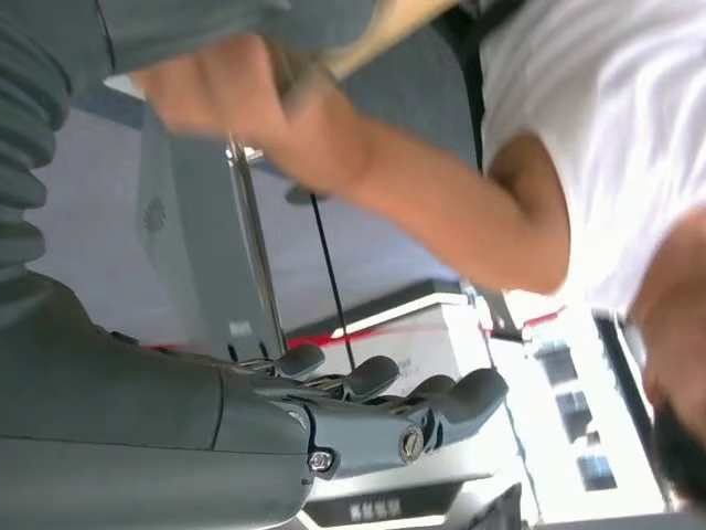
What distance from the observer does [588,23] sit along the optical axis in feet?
1.808

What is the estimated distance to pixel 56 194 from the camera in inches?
83.30

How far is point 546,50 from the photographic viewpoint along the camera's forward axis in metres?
0.570

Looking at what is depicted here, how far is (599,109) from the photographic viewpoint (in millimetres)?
532

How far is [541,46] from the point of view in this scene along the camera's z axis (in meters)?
0.572

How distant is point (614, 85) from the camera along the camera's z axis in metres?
0.533

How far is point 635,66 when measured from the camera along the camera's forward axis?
537 mm
